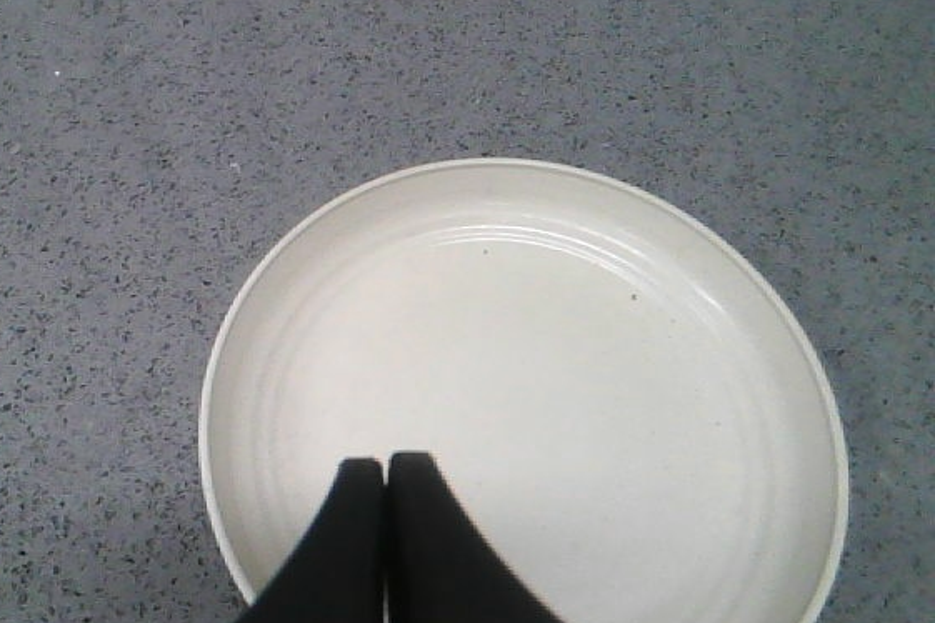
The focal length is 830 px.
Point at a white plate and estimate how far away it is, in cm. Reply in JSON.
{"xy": [619, 397], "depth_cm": 28.3}
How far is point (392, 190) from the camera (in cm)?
30.6
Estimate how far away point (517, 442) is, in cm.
27.6
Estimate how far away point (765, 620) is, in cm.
23.1
